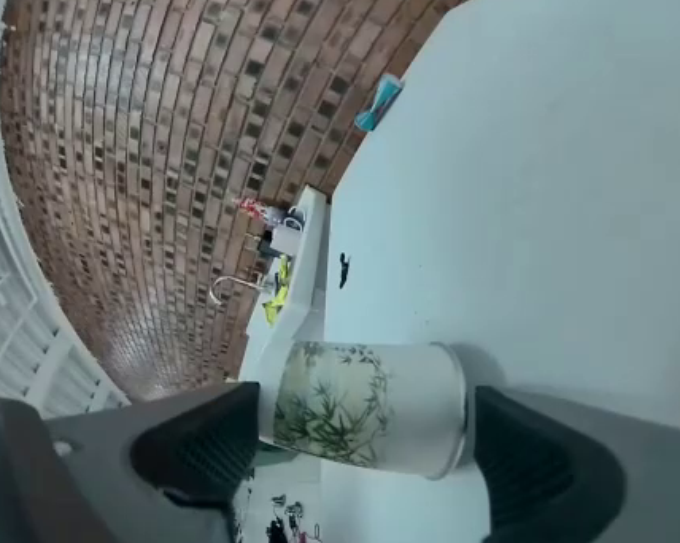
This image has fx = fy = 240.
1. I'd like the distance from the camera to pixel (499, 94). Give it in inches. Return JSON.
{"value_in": 6.6}
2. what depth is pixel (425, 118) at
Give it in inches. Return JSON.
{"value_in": 11.8}
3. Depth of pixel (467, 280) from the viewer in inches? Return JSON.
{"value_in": 6.0}
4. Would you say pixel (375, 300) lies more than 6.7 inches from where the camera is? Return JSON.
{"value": true}
